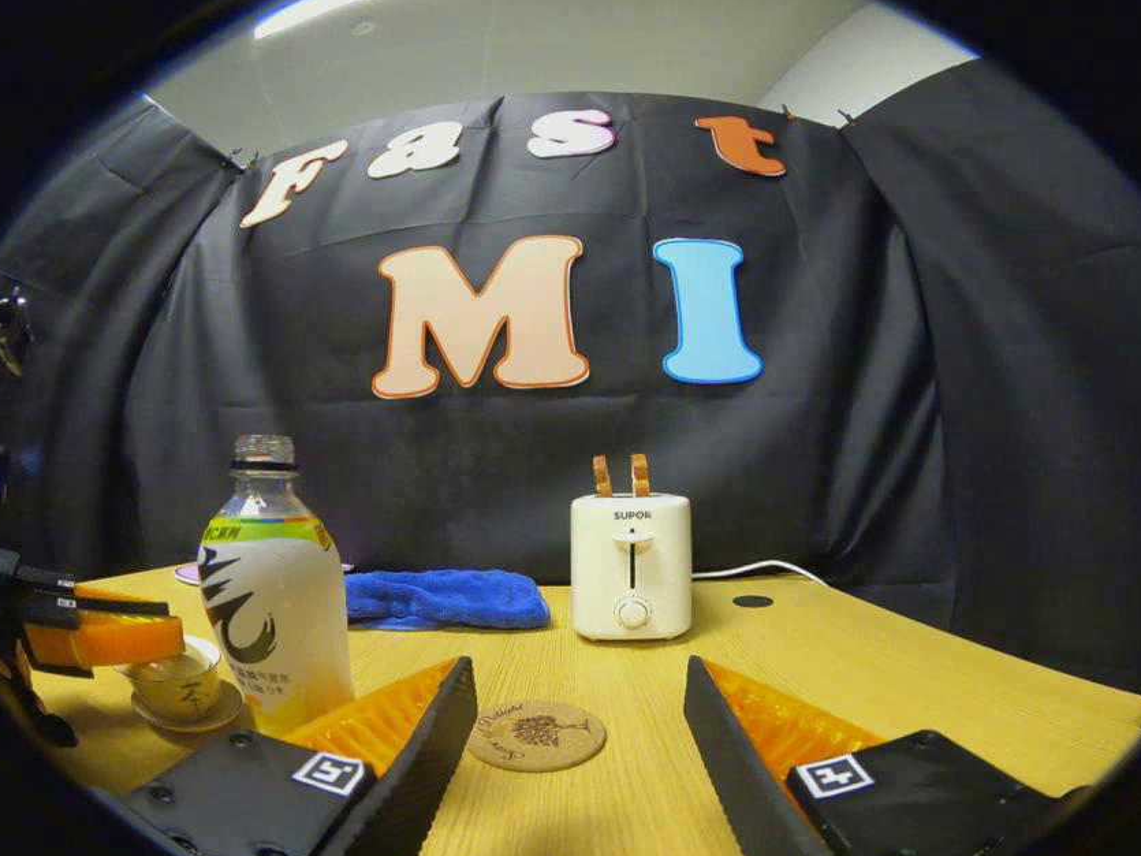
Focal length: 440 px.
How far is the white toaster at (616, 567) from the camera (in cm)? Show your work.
Physical size ~ 14.5 cm
Edges: (571, 567), (690, 567)
Size in the image = 690 - 571 = 119 px
Depth = focal length * physical size / size in the image = 440 * 14.5 / 119 = 53.6 cm
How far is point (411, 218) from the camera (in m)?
0.861
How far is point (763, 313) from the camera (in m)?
0.898
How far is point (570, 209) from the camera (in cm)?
87.9
